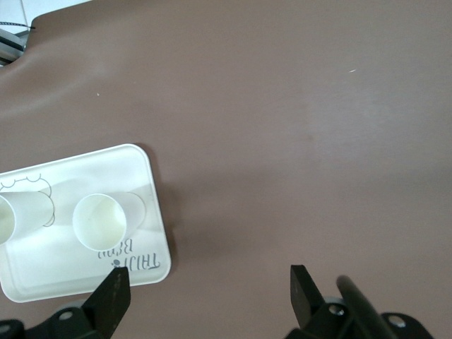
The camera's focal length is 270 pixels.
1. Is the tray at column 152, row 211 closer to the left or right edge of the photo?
left
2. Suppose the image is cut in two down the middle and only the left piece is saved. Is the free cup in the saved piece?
yes
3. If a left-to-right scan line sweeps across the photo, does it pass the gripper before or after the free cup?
after
